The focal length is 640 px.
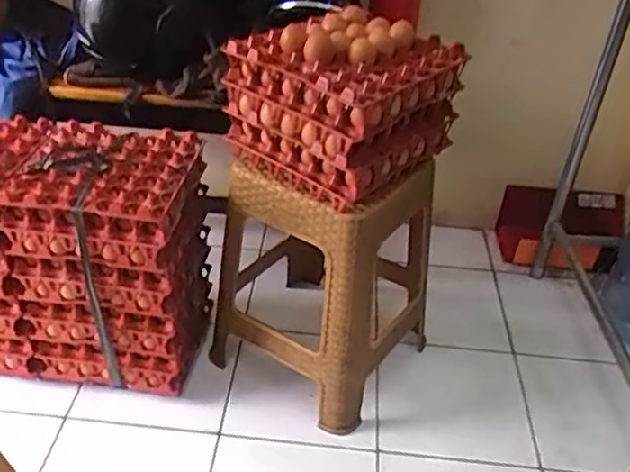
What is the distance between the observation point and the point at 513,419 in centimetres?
131.1

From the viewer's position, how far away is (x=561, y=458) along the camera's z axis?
122.3 centimetres

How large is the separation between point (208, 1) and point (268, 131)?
1.537ft

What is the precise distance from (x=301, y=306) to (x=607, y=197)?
866 millimetres

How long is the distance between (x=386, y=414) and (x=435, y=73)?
66.8 centimetres

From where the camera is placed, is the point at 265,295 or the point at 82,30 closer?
the point at 82,30

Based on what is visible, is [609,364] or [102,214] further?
[609,364]

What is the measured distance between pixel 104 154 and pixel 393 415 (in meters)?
0.76

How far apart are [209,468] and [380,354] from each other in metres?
0.40

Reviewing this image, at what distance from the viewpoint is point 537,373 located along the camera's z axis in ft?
4.68

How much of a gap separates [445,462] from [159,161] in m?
0.78

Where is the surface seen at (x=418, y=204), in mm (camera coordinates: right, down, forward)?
(176, -54, 1125)

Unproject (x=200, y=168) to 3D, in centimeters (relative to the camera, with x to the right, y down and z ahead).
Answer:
(-22.4, -12.9, 125.5)

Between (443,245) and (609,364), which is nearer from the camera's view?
(609,364)

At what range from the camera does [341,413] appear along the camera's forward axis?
4.002 feet

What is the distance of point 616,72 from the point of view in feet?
4.95

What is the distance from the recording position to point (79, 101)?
4.748 ft

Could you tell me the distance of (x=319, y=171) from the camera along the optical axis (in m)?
1.04

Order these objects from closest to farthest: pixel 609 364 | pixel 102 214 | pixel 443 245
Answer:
pixel 102 214 < pixel 609 364 < pixel 443 245

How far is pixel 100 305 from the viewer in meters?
1.16

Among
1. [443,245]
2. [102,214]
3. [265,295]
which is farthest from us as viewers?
[443,245]

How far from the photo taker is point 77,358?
1262 mm

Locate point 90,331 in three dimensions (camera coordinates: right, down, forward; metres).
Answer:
(-0.431, 0.182, 1.205)
